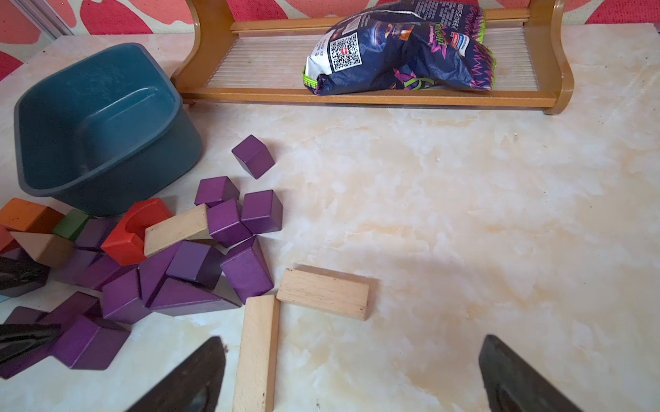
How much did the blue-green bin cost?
I can't tell from the photo what the bin cost.
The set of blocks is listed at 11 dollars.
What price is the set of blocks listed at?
11 dollars
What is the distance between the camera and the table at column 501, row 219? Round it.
About 23 centimetres
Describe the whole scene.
Many blocks, mostly purple with some in red, orange, green and plain wood, are spread over the left side of a pale, marbled surface. A blue-green bin stands behind them, and a wooden rack at the back holds a dark, shiny bag with a QR code on it. Dark gripper parts show at the edges of the view.
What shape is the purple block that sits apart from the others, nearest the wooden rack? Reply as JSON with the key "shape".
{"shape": "cube"}
